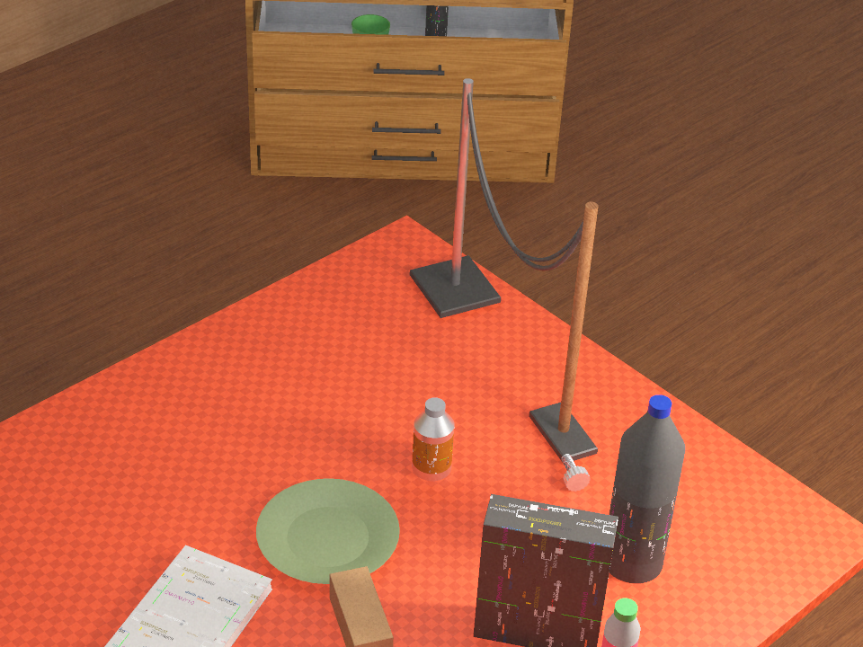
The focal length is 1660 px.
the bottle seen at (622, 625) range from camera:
2.16 m
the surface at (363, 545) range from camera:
2.40 m
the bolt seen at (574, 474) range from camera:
2.49 m
